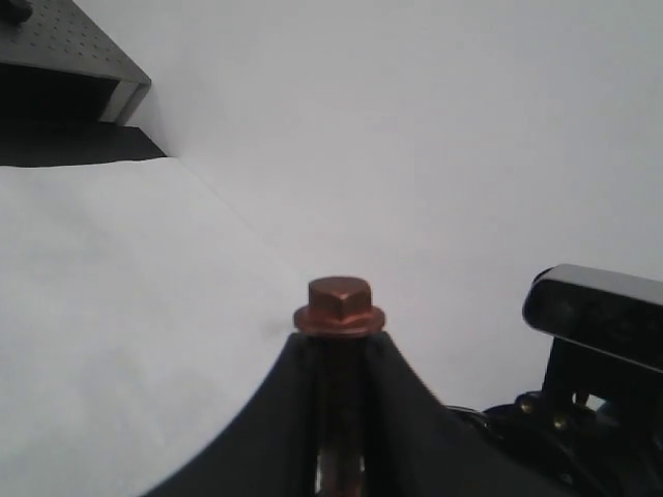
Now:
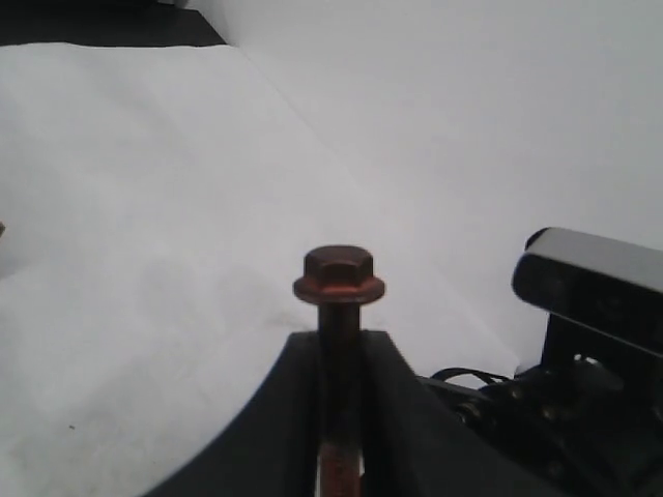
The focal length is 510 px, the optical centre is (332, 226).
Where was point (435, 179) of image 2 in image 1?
[370, 272]
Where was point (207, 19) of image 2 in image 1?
[147, 134]
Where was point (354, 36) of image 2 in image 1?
[285, 146]
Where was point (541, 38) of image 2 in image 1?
[448, 145]
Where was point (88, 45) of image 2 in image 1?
[25, 166]
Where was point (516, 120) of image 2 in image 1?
[436, 215]
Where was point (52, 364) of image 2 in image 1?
out of view
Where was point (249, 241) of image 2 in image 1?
[186, 348]
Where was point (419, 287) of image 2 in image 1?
hidden
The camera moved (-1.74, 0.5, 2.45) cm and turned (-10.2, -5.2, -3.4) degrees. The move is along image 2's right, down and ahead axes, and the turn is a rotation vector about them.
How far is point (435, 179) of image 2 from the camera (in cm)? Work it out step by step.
Same point in image 1: (370, 272)
Lens distortion: small
Corrected for the turn = (370, 272) rotated by (10.2, 5.2, 3.4) degrees = (417, 185)
Shift in x = 417 - 435 = -18 px
Pixels from centre = 417 - 332 = 85 px
Depth = (focal length * move right - pixels from centre * move ahead) / shift = (510 * (-1.74) - 85 * 2.45) / (-18) = (-887.4 - 208.25) / (-18) = -1095.65 / (-18) = 60.9 cm
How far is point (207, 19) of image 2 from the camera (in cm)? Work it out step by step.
Same point in image 1: (147, 134)
Lens distortion: small
Corrected for the turn = (147, 134) rotated by (10.2, 5.2, 3.4) degrees = (199, 30)
Shift in y = 30 - 19 = 11 px
Pixels from centre = 30 - 226 = -196 px
Depth = (focal length * move down - pixels from centre * move ahead) / shift = (510 * 0.5 - (-196) * 2.45) / 11 = (255 - (-480.2)) / 11 = 735.2 / 11 = 66.8 cm
